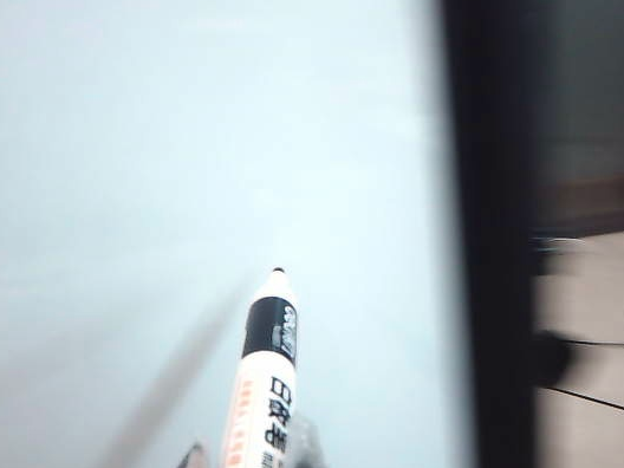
- the depth at the surface at (469, 398), in cm? Reply in plain English.
- I'd say 23.9 cm.
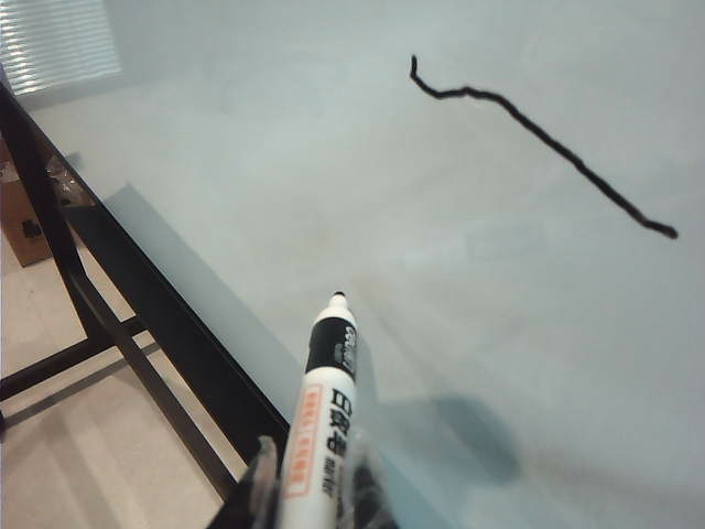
- the depth at the surface at (109, 487), in cm? Reply in plain English.
- I'd say 95.1 cm.
